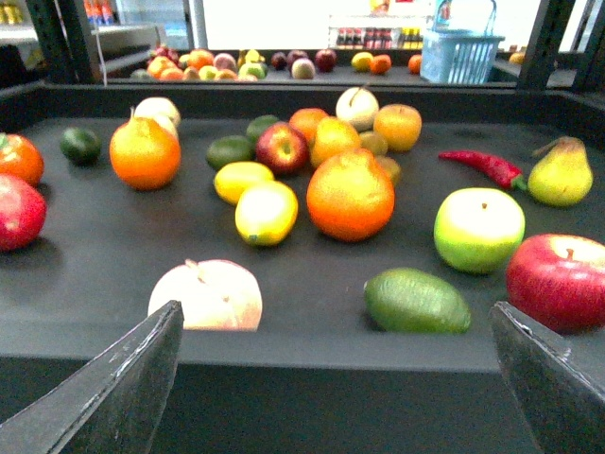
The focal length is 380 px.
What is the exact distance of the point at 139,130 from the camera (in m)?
0.517

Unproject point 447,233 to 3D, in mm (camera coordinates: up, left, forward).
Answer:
(-1, -139, 360)

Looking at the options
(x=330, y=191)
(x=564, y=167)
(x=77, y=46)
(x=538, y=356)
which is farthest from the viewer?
(x=77, y=46)

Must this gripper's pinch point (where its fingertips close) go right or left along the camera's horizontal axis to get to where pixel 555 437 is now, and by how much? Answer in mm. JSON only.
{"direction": "right", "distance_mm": 45}

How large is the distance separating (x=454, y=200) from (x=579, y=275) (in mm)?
133

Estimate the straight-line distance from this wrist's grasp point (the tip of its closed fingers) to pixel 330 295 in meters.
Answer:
0.253

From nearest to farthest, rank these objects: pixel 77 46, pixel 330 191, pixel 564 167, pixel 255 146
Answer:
pixel 330 191, pixel 564 167, pixel 255 146, pixel 77 46

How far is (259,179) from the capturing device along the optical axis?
47.9 centimetres

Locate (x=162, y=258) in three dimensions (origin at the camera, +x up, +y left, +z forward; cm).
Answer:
(-2.9, 15.1, 40.4)

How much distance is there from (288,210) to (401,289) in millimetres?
175

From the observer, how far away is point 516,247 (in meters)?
0.346

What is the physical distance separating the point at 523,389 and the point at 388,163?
0.489 meters

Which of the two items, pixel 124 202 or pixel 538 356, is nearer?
pixel 538 356

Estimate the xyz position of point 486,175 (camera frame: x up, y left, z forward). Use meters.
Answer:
(0.089, -0.291, 0.594)

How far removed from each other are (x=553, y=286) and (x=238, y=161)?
0.435 metres

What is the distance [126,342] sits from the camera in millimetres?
79

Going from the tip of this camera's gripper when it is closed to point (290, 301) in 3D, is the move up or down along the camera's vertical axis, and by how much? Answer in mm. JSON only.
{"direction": "down", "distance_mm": 41}

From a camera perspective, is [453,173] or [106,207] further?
[453,173]

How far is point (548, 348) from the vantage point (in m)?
0.079

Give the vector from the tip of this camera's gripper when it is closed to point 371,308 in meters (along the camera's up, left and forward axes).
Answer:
(-0.039, -0.047, 0.201)

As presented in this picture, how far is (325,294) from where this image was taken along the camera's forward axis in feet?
1.153

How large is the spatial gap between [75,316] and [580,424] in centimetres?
36.1

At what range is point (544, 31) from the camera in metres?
0.827

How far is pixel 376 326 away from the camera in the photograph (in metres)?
0.311

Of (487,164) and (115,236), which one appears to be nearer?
(115,236)

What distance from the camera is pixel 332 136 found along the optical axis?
563 mm

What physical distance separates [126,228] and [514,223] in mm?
427
